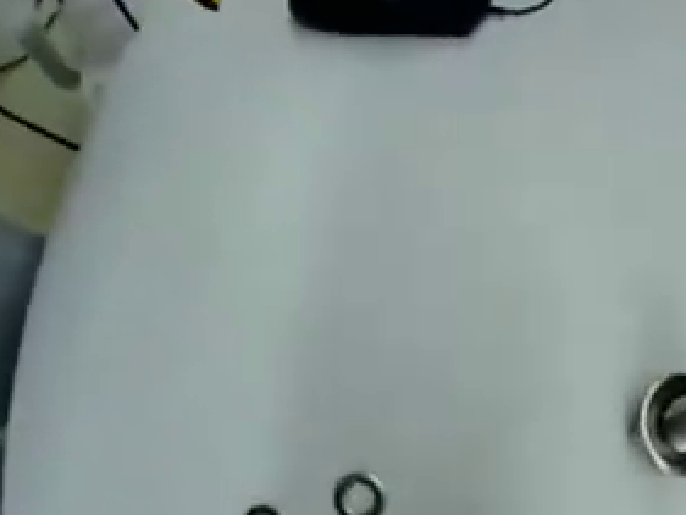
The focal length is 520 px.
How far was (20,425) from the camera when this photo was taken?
0.681ft

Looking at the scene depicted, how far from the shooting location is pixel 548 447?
0.163 m

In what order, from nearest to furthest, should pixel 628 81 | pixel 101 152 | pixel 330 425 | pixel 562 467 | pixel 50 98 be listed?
pixel 562 467 < pixel 330 425 < pixel 628 81 < pixel 101 152 < pixel 50 98

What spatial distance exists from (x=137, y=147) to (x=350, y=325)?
0.158 m

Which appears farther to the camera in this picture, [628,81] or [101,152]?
[101,152]

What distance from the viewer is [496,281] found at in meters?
0.194

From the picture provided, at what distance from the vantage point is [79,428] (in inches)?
7.90

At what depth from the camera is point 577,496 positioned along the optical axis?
15.4 cm

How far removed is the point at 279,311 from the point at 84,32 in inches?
32.40

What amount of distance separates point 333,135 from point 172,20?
17.0 cm

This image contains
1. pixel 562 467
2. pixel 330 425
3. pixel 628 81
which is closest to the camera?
pixel 562 467

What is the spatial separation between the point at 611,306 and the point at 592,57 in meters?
0.144

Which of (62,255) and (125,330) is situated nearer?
(125,330)

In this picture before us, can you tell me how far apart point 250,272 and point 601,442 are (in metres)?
0.154

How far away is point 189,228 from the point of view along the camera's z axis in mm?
231

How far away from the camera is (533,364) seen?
0.178 m

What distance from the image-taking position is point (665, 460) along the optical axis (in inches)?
5.47

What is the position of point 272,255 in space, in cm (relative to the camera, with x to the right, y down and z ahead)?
(-3.0, -0.2, 21.7)

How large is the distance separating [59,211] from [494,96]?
0.761ft

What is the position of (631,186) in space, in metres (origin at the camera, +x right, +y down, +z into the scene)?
(0.124, -0.036, 0.203)

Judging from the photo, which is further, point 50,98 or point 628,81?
point 50,98

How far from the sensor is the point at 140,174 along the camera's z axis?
25.3 cm

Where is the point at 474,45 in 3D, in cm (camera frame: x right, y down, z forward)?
(6.4, -11.5, 25.3)
